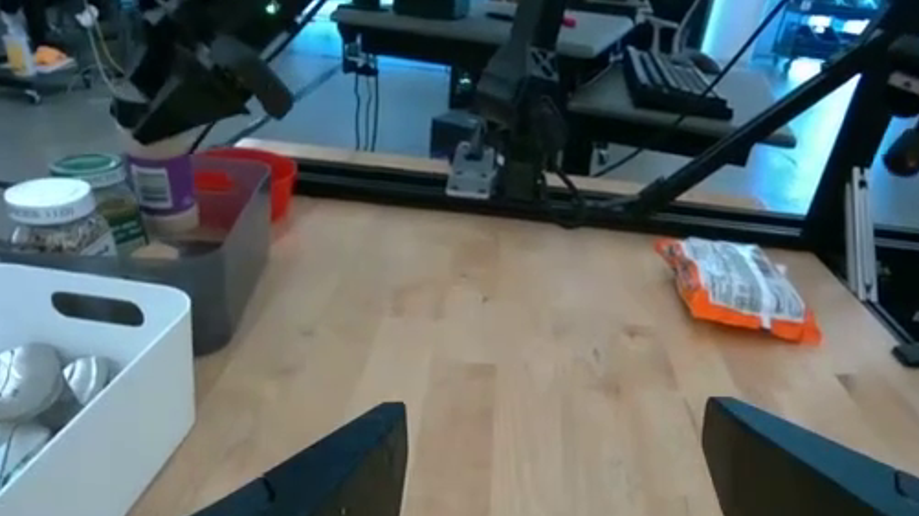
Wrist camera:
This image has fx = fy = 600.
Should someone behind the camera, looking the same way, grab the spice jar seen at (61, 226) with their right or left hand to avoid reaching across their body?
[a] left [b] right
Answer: [a] left
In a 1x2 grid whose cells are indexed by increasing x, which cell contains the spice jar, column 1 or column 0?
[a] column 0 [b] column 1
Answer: [a] column 0
